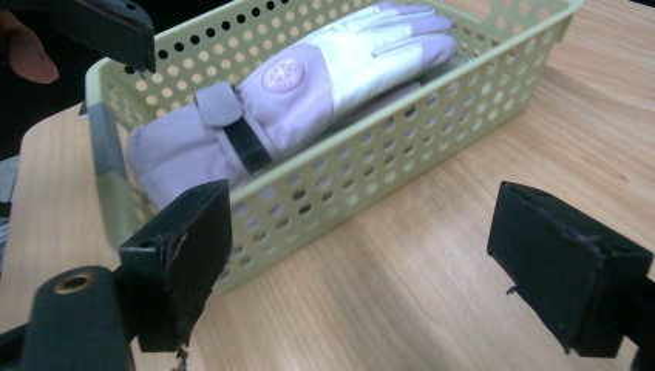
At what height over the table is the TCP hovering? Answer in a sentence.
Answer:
To bring its tips level with the table, the hand must descend 10.4 cm.
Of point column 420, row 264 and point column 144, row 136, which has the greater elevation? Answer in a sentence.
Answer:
The one that's higher is point column 144, row 136.
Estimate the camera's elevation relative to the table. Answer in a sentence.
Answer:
The lens's height over the table is 19.7 cm.
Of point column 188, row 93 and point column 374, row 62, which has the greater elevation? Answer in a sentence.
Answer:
Of point column 188, row 93 and point column 374, row 62, point column 374, row 62 is higher.
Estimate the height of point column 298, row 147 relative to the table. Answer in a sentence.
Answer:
Relative to the table, the height of point column 298, row 147 is 5.3 cm.
